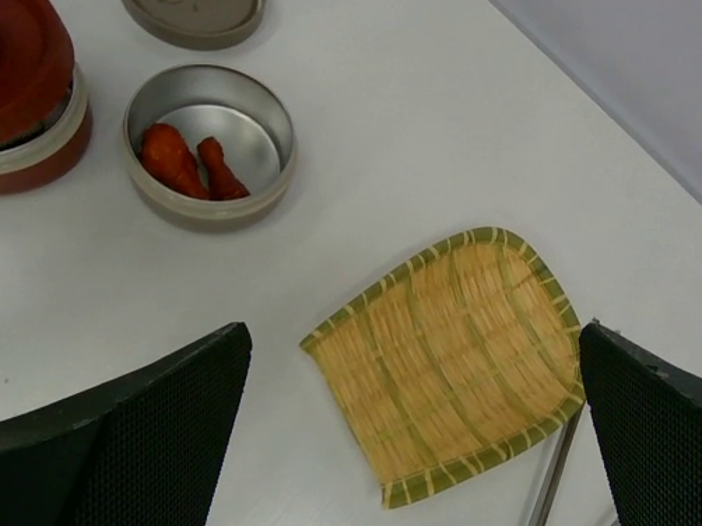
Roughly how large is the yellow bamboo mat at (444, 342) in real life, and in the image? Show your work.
Physical span ≈ 16.0 cm
Endpoints: (404, 264), (505, 460)
Span in pixels = sqrt((505 - 404)^2 + (460 - 264)^2) = 220 px
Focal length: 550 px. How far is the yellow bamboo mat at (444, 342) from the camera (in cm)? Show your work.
Distance = focal length * physical span / span in pixels = 550 * 16.0 / 220 = 40.0 cm
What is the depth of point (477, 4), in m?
0.58
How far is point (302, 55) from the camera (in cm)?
47.8
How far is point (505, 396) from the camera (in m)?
0.43
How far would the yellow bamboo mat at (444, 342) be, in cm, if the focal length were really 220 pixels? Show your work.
Distance = focal length * physical span / span in pixels = 220 * 16.0 / 220 = 16.0 cm
